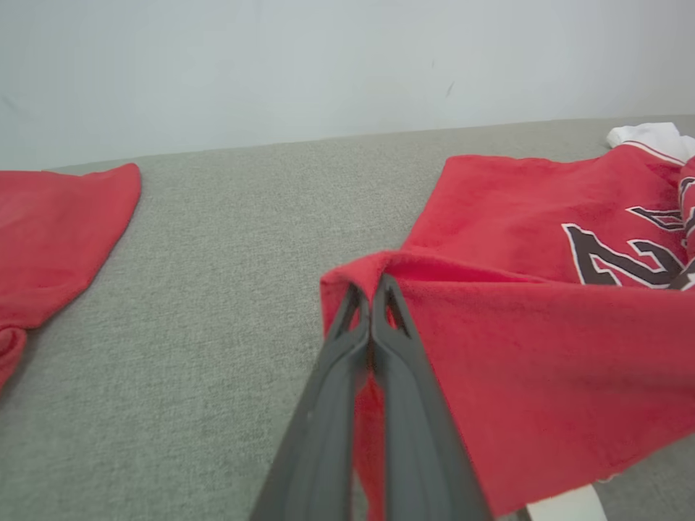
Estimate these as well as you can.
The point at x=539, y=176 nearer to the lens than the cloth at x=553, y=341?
no

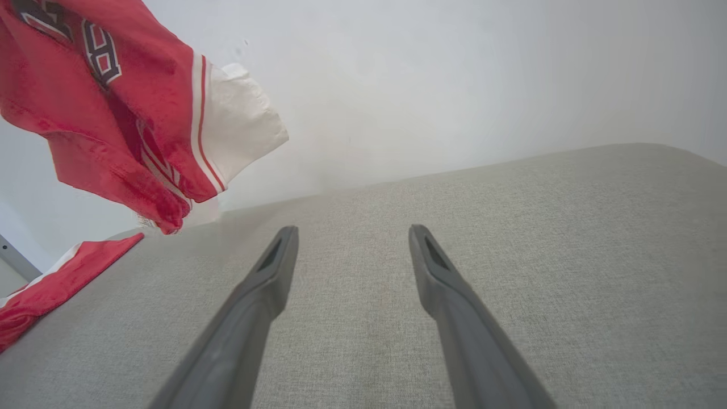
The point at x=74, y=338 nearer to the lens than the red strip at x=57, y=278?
yes

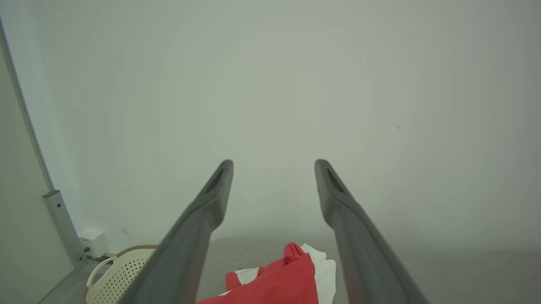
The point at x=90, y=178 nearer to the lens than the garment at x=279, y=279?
no

